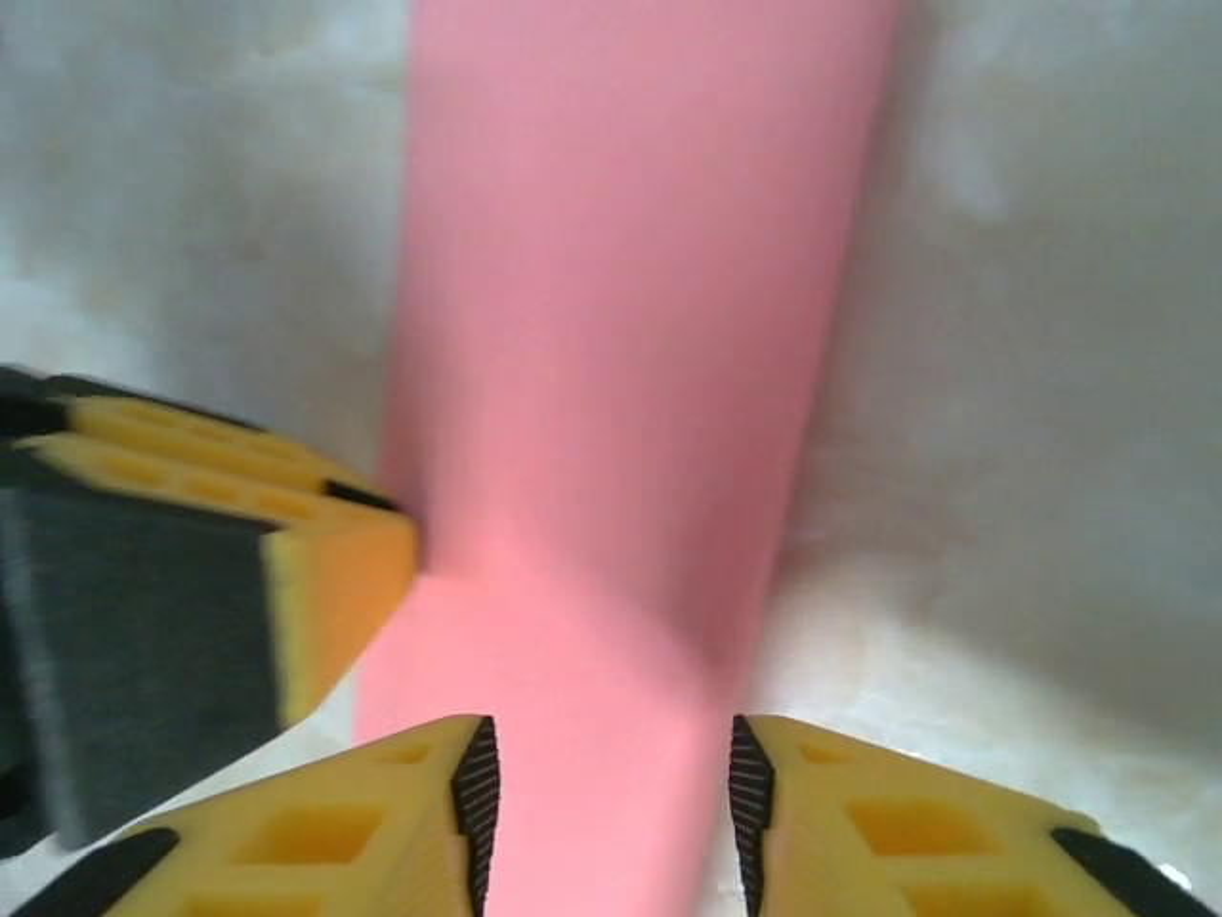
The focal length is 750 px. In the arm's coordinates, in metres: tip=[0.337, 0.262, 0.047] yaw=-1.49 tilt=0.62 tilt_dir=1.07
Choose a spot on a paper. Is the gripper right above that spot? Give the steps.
Paper: pixel (632, 344)
Going straight down, the gripper lands at: (731, 653)
Error right in the picture ≈ -0.019 m
Error up in the picture ≈ 0.052 m
Picture right, in the arm's axes = (cos(yaw), sin(yaw)) = (cos(-1.49), sin(-1.49)) = (0.081, -0.997)
Picture up, in the arm's axes = (-sin(yaw), cos(yaw)) = (0.997, 0.081)
Move = error right × picture right + error up × picture up = -0.019 × (0.081, -0.997) + 0.052 × (0.997, 0.081) = (0.050, 0.023) m
Goal = tip + move = (0.337, 0.262) + (0.050, 0.023) = (0.387, 0.285) m
Length of the move = √(0.050² + 0.023²) = 0.055 m
Lined up (within 0.02 m)? 0.055 ≥ 0.02, so no
